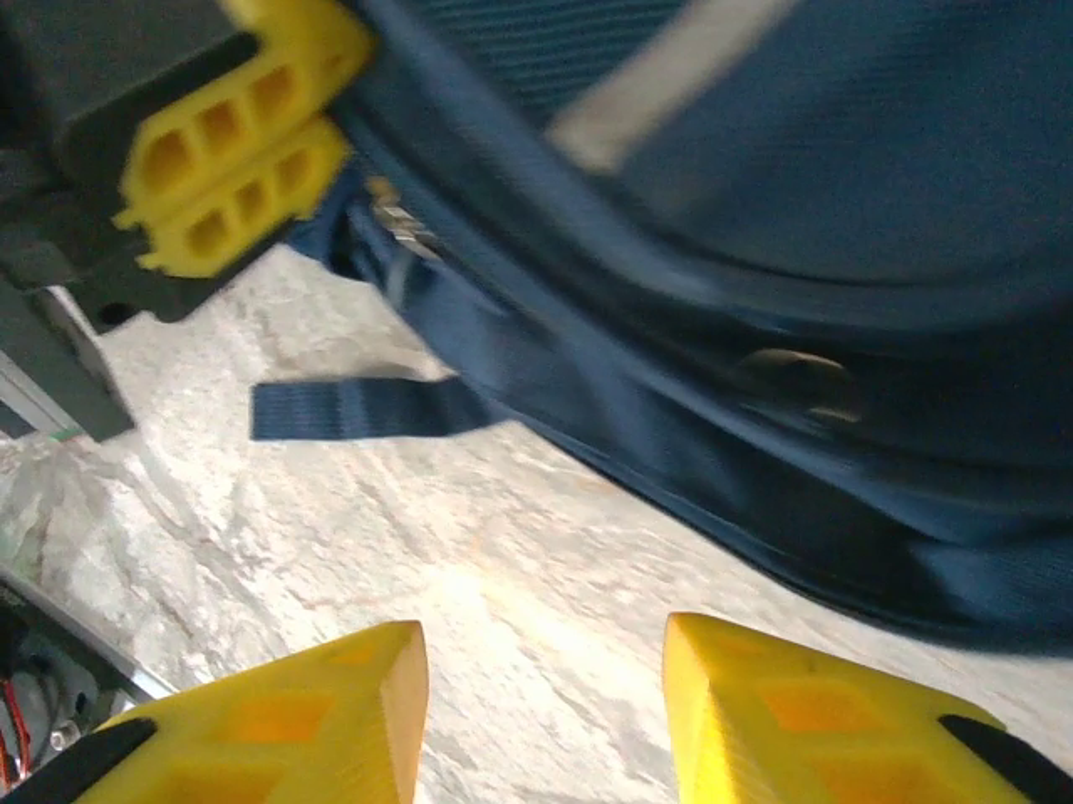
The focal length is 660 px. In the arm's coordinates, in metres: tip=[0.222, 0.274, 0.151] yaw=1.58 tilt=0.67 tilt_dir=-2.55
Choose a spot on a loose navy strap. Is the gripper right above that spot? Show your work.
Loose navy strap: pixel (361, 407)
Where the gripper would land: (707, 541)
Error right in the picture ≈ -0.134 m
Error up in the picture ≈ 0.048 m
Picture right, in the arm's axes = (cos(yaw), sin(yaw)) = (cos(1.58), sin(1.58)) = (-0.009, 1.000)
Picture up, in the arm's axes = (-sin(yaw), cos(yaw)) = (-1.000, -0.009)
Move = error right * picture right + error up * picture up = -0.134 * (-0.009, 1.000) + 0.048 * (-1.000, -0.009) = (-0.047, -0.134) m
Target = tip + move = (0.222, 0.274) + (-0.047, -0.134) = (0.175, 0.140) m
Distance to move = sqrt((-0.047)^2 + (-0.134)^2) = 0.142 m
Lined up (within 0.02 m)? 0.142 >= 0.02, so no
